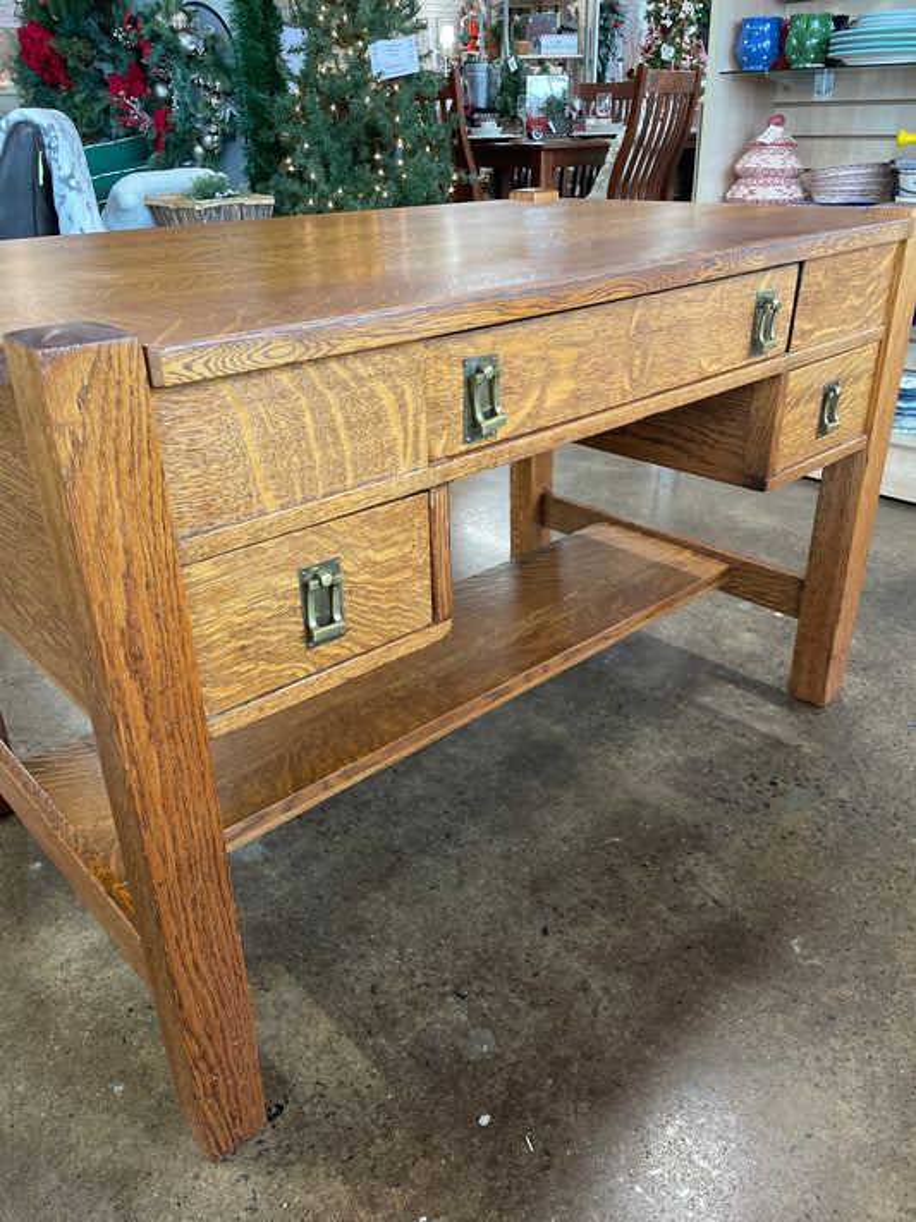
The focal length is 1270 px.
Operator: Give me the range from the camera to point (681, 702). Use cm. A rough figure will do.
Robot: 208 centimeters
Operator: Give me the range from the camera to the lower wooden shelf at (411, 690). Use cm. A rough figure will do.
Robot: 169 centimeters
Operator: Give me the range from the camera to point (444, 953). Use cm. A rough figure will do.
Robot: 167 centimeters
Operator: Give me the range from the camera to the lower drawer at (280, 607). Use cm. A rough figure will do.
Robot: 136 centimeters
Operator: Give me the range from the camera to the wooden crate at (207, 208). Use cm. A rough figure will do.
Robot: 351 centimeters
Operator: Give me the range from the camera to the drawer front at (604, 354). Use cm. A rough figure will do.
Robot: 151 centimeters
